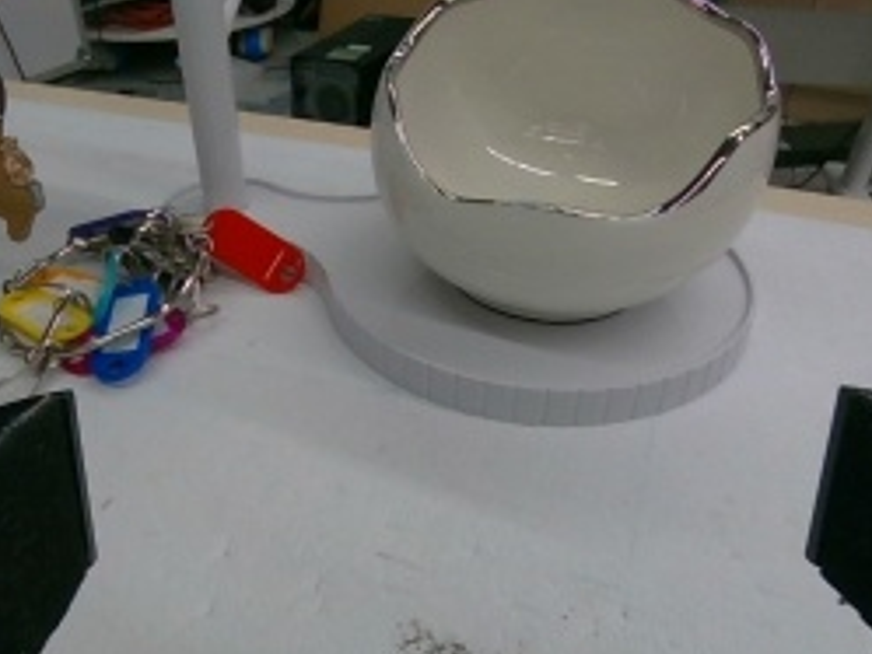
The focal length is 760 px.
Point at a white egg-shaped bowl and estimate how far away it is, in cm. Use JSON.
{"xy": [576, 110], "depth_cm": 30.0}
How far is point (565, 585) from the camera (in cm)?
20.3
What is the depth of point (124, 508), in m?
0.226
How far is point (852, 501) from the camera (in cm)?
8.1
